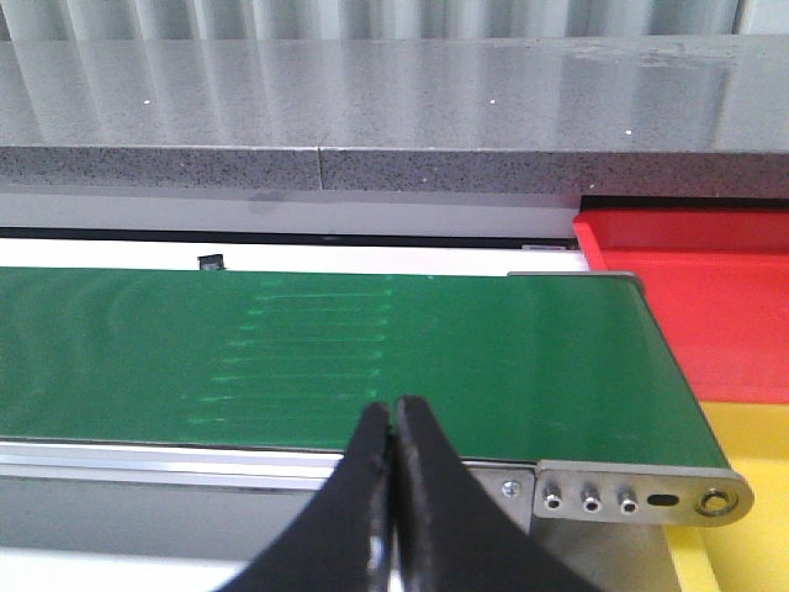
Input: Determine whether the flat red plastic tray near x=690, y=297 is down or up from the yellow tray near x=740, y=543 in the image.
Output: up
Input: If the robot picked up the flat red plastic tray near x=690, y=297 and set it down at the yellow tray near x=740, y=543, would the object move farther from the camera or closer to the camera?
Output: closer
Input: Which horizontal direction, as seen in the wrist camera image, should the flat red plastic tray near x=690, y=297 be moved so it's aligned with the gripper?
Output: left
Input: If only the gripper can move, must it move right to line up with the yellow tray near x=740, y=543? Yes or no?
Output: yes
